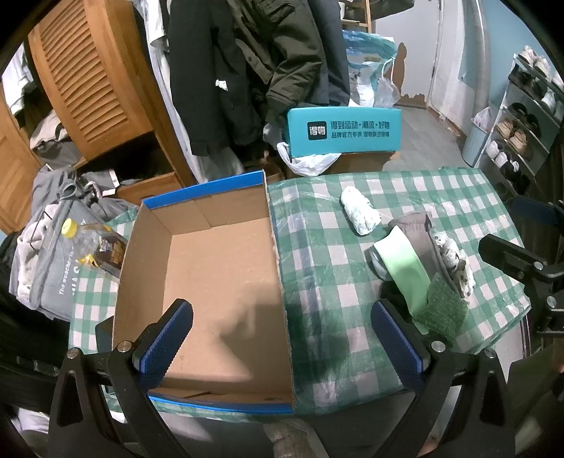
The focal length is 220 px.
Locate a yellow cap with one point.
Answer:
(69, 228)

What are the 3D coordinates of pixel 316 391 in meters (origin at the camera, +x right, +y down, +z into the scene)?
(0.048, 0.205, 0.231)

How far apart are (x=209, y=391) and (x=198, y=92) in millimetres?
644

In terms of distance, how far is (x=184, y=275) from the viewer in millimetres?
358

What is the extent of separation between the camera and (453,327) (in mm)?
223

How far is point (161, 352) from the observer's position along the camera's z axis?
0.069 m

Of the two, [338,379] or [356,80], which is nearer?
[338,379]

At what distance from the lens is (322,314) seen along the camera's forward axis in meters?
0.286

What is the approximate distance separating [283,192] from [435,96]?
1874 mm

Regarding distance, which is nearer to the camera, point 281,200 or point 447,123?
point 281,200

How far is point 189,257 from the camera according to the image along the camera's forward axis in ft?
1.236

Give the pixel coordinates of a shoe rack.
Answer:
(521, 123)

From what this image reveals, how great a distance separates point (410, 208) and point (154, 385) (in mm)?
474

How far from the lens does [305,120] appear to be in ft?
1.617

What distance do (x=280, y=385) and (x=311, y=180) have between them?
1.203ft

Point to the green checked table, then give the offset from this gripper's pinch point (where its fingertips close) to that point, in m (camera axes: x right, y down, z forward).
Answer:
(327, 254), offset (0.075, -0.008, 0.210)

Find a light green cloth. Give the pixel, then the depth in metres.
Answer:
(405, 267), 0.271 metres

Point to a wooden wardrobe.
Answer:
(84,77)

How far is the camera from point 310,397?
228 mm

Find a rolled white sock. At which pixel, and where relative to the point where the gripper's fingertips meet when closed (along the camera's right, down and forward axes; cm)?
[359,210], offset (12.9, -7.9, 20.7)

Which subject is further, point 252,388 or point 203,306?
point 203,306

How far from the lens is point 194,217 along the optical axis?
37.0 cm

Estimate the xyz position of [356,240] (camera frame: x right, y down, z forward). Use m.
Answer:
(0.132, 0.006, 0.360)
